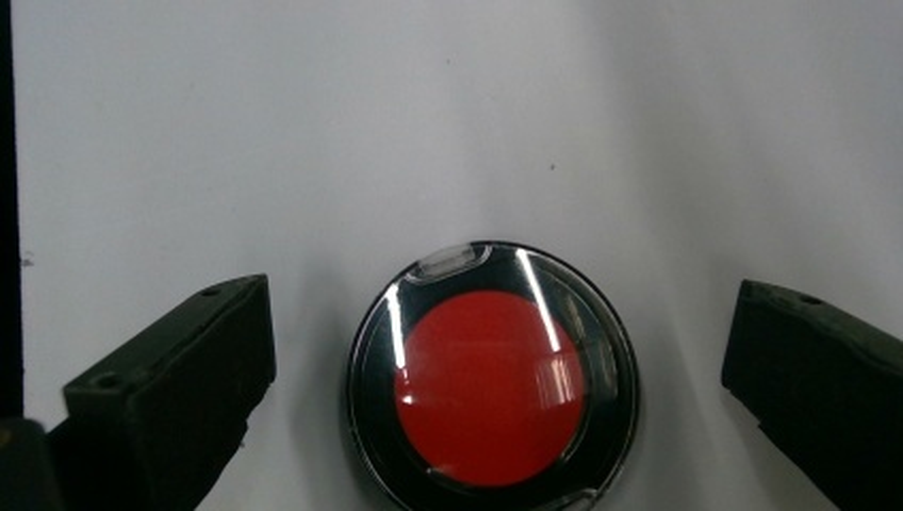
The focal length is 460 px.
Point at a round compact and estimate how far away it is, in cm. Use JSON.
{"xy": [493, 377], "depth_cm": 9.9}
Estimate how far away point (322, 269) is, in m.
0.113
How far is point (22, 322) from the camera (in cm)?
11.0
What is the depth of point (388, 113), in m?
0.123
